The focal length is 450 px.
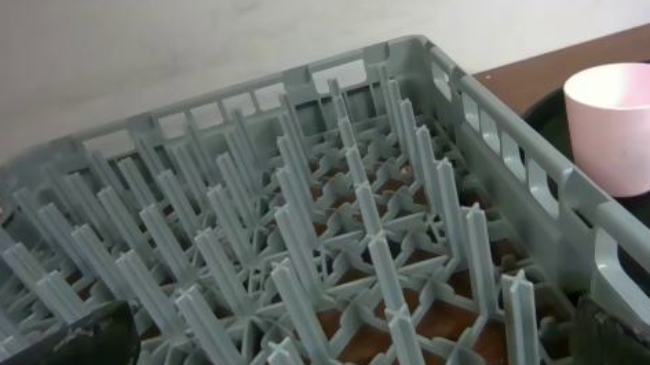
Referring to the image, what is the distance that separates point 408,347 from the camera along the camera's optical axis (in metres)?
0.195

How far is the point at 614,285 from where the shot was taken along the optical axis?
20.2 centimetres

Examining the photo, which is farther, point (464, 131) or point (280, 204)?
point (280, 204)

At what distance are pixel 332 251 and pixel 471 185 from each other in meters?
0.134

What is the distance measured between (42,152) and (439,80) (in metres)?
0.461

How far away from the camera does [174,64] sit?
0.581 m

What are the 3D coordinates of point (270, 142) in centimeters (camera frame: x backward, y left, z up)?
(-53.5, 6.3, 4.8)

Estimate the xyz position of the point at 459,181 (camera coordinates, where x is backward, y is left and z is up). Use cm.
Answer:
(-38.6, -11.8, 0.1)

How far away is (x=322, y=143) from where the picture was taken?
1.682 ft

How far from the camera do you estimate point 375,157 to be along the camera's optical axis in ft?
1.518

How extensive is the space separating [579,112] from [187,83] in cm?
46.8

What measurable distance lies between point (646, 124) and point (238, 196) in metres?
0.330

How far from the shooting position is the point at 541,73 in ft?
1.767

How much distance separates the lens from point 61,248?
1.474 ft

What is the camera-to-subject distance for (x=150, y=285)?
0.311 meters

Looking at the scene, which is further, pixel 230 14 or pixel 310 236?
pixel 230 14

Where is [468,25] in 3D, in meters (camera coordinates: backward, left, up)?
(-0.577, -0.193, 0.210)

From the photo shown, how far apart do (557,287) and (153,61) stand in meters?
0.523

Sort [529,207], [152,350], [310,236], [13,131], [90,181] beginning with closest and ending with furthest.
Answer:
[529,207], [152,350], [310,236], [90,181], [13,131]

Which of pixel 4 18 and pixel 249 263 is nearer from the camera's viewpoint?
pixel 249 263

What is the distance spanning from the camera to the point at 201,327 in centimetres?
25.2

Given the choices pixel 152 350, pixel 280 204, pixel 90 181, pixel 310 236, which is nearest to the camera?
pixel 152 350

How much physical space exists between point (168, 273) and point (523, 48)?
1.735 ft
